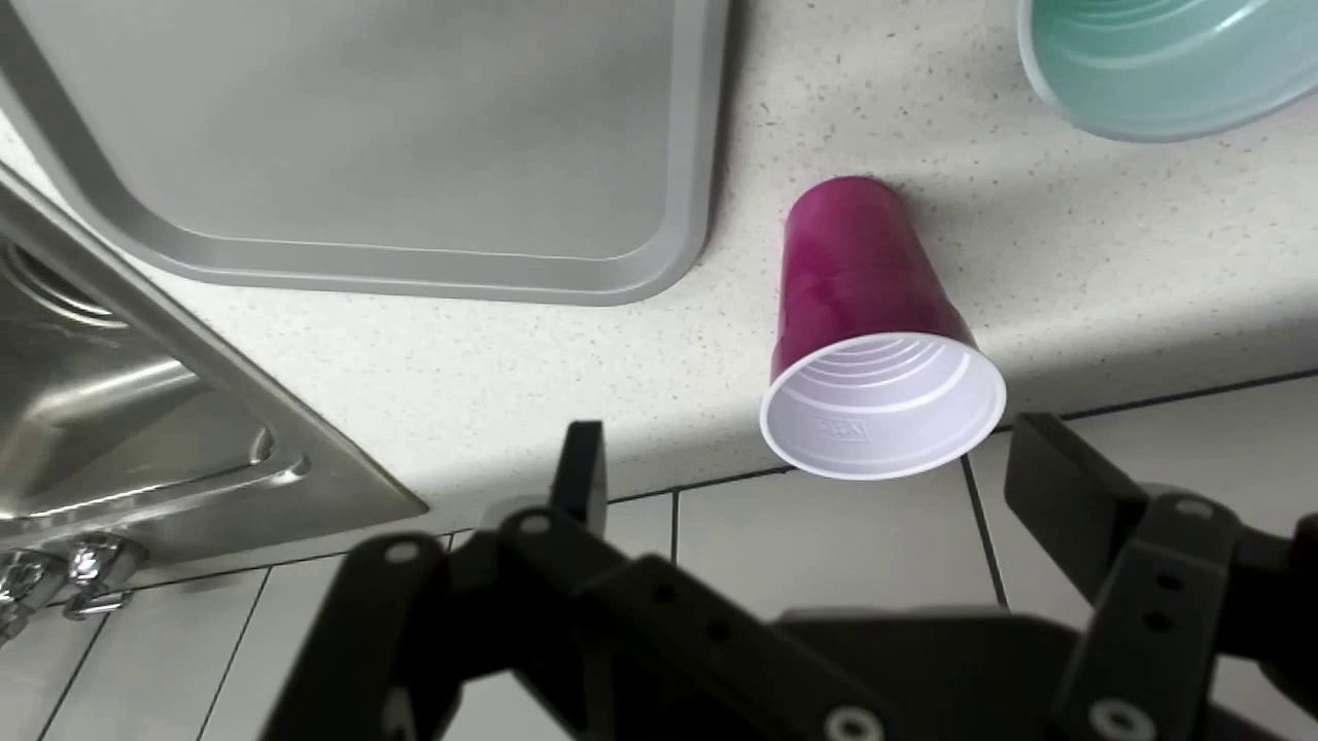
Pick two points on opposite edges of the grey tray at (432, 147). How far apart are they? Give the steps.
Actual span ≈ 30.2 cm
Edges: (34, 152), (713, 152)
Span in pixels = 713 - 34 = 679 px
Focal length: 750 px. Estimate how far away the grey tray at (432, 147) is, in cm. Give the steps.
Depth = focal length × actual span / span in pixels = 750 × 30.2 / 679 = 33.4 cm
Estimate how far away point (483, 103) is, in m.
0.326
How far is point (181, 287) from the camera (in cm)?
42.3
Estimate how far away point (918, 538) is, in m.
0.469
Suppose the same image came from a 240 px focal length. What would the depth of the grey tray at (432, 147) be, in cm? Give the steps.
Depth = focal length × actual span / span in pixels = 240 × 30.2 / 679 = 10.7 cm
